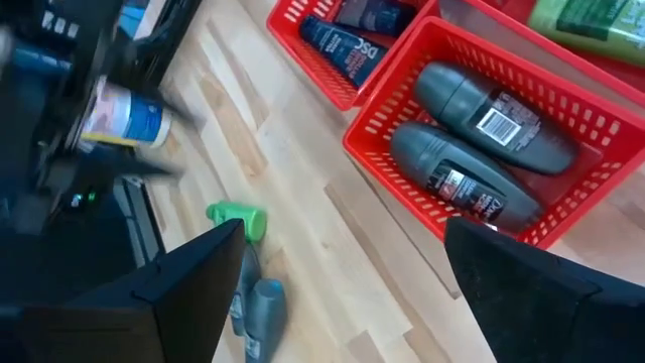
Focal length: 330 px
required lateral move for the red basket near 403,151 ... right
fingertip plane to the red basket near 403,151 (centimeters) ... 14.2
